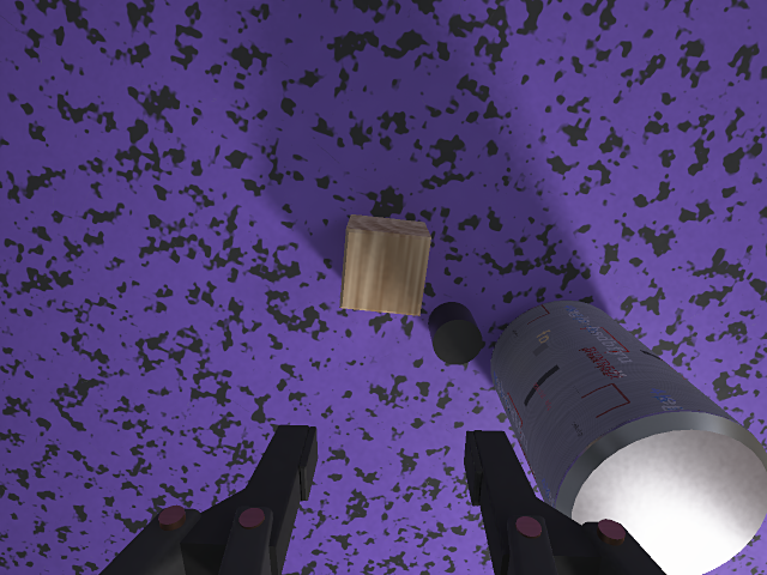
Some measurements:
How far must the jaws travel forward to reach the level of the can at 628,437 (m)? -> 0.027 m
In the image from the wrist camera, what shift lines the gripper up on the cube (m)? -> 0.004 m to the left; 0.018 m up
Looking at this photo, what's the depth of the surface at 614,237 (m)? -> 0.238 m
In your own frame, how far and which ways do you need to move to touch the surface at 753,161 (m)? -> 0.174 m to the right; 0.059 m up; 0.141 m forward
What's the lateral misalignment of the can at 628,437 relative to the jaws (m)? -> 0.076 m to the right
Estimate how far the cylinder at 454,333 sits to the left or right of the gripper tips. I need it in m. -> 0.030 m to the right
